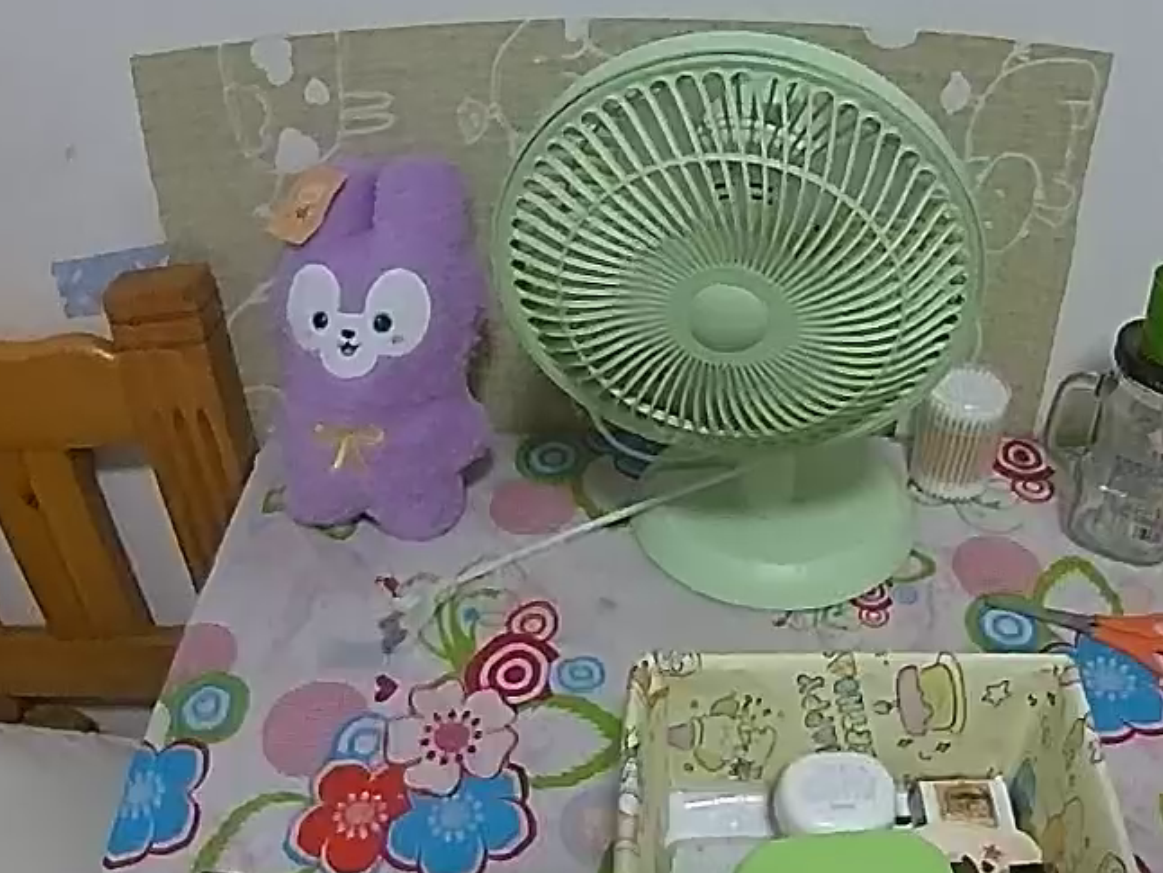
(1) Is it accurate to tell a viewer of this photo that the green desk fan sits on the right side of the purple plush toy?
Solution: Yes.
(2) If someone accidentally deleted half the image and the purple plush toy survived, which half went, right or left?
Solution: Right.
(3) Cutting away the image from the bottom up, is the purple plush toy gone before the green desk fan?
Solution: Yes.
